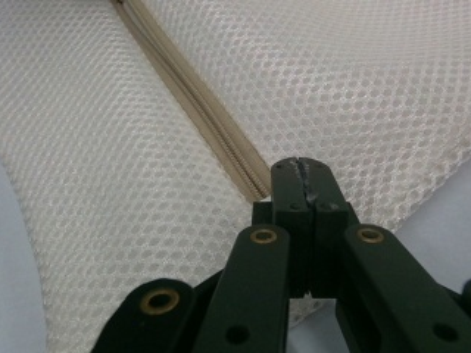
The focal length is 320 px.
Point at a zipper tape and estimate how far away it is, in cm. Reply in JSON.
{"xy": [211, 125], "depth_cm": 12.1}
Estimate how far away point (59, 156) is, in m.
0.12
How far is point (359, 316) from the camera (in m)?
0.06
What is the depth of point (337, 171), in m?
0.10
